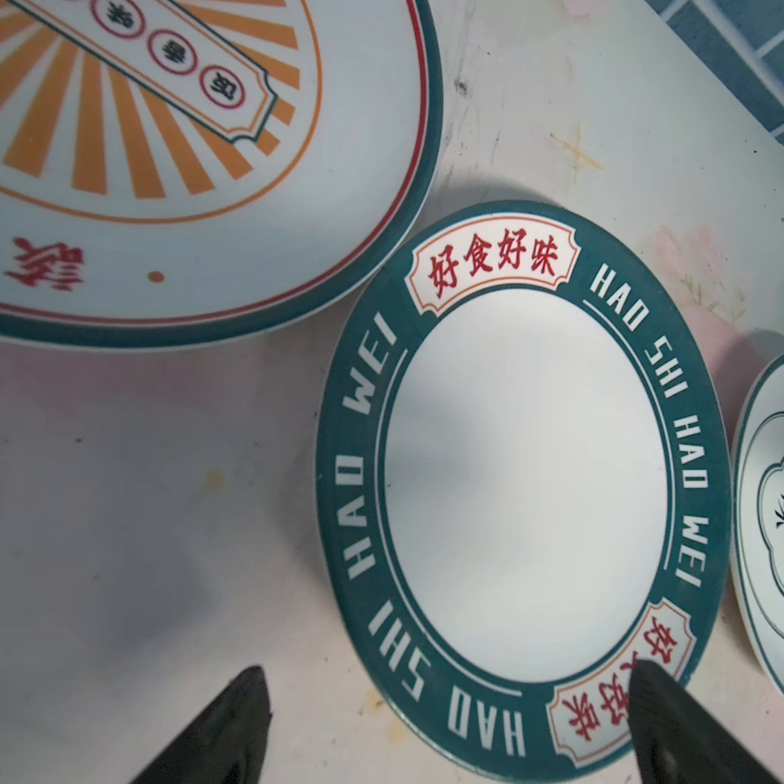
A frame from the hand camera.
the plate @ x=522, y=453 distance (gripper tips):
8.2 centimetres
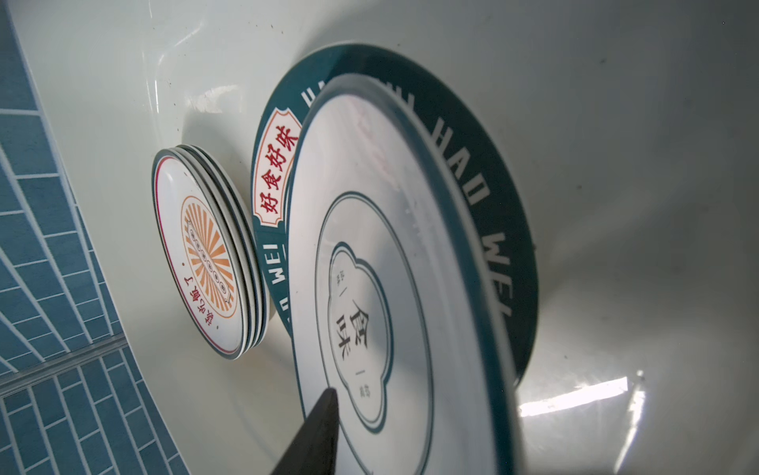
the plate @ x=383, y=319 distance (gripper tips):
3.0 centimetres
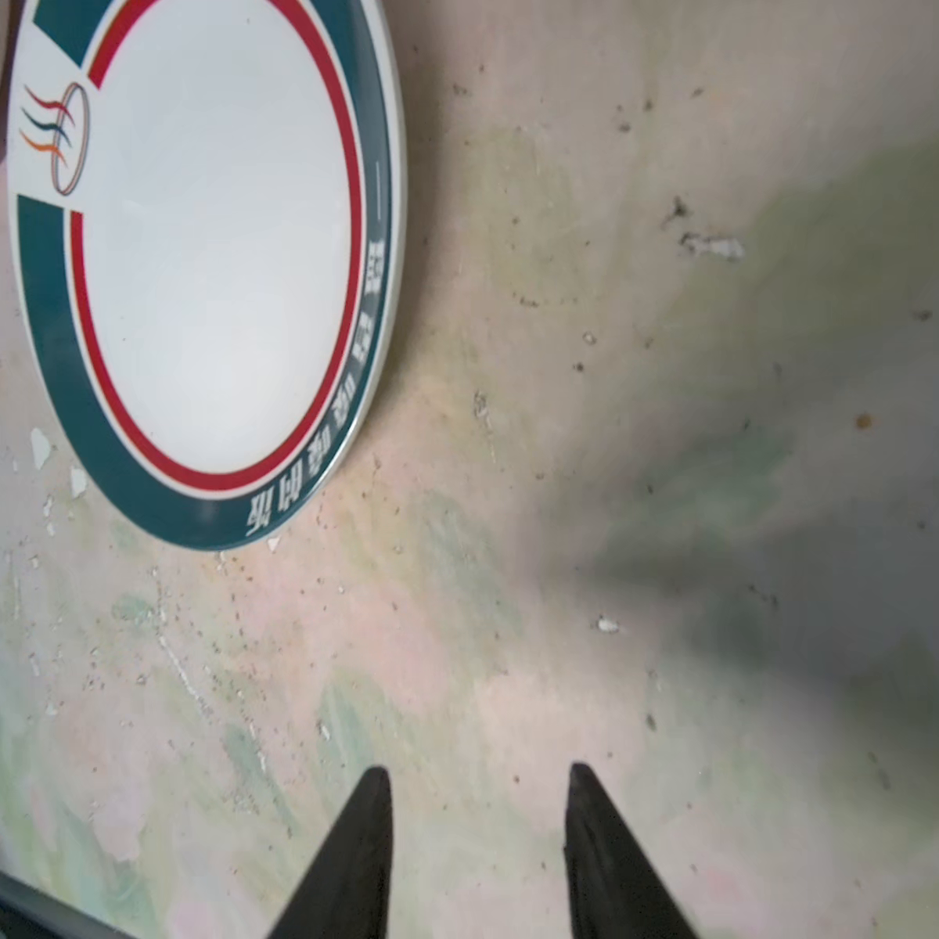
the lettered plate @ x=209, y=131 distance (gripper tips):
18.6 centimetres
